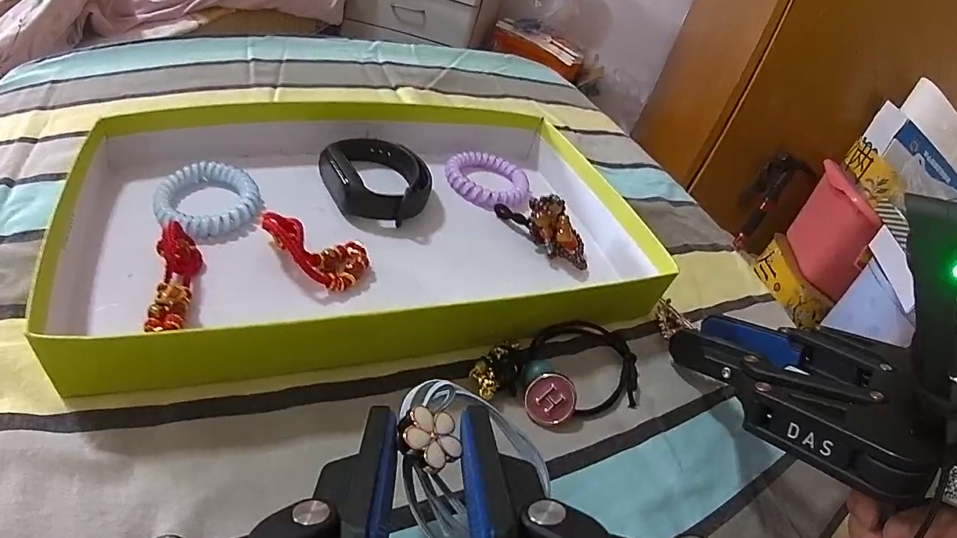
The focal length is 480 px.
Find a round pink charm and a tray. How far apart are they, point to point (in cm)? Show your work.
Round pink charm: at (552, 396), depth ≈ 18.0 cm
Tray: at (451, 279), depth ≈ 22.1 cm
Offset in the image plane ≈ 6.0 cm
Depth offset = 22.1 - 18.0 = 4.1 cm
Total distance = √(offset in the image plane² + depth offset²) = √(6.0² + 4.1²) = 7.3 cm
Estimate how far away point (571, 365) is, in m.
0.206
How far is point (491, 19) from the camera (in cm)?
133.5
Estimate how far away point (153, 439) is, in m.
0.137
